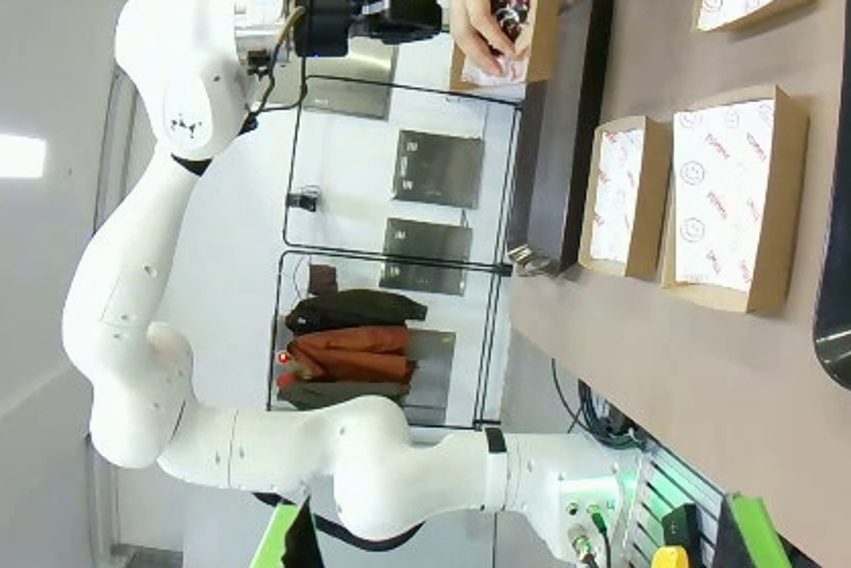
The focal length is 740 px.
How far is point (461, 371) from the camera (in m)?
4.478
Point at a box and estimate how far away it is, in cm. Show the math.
Position in the image: (628, 176)
Edge pixels: (617, 273), (637, 116)
Size in pixels = sqrt((637 - 617)^2 + (273 - 116)^2) = 158 px
Real size ≈ 14.8 cm
Distance from the camera = focal length * real size / size in pixels = 740 * 14.8 / 158 = 69.3 cm
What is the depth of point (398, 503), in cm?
91.9
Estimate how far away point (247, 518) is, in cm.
454.2
